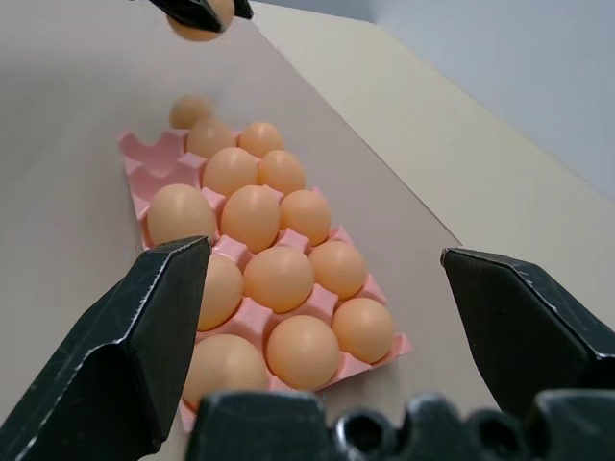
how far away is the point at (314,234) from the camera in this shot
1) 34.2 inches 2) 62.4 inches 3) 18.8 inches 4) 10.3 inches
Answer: 4
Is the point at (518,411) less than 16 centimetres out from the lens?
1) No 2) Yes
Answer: 2
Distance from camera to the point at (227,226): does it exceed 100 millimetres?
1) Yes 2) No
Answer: 1
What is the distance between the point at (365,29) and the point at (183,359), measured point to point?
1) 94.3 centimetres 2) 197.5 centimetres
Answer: 1
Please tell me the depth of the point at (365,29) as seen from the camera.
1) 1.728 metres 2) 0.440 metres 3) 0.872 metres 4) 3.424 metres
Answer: 3
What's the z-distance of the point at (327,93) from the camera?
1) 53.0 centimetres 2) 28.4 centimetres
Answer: 1
